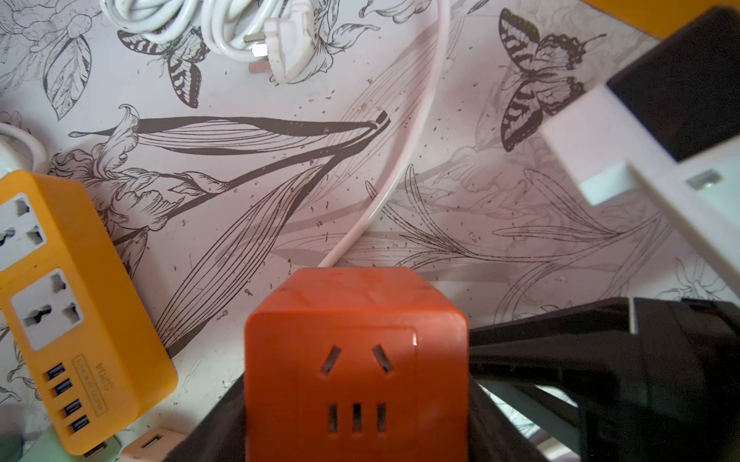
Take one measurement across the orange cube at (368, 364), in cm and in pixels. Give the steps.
Real size ≈ 5.7 cm
Opposite edges: (244, 364), (468, 364)
Apparent size = 468 - 244 = 224 px
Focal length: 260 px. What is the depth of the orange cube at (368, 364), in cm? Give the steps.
Depth = focal length × real size / apparent size = 260 × 5.7 / 224 = 6.6 cm
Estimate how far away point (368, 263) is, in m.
0.167
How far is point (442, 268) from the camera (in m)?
0.162
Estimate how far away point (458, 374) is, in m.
0.067
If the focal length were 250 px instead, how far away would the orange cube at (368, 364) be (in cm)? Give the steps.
Depth = focal length × real size / apparent size = 250 × 5.7 / 224 = 6.4 cm
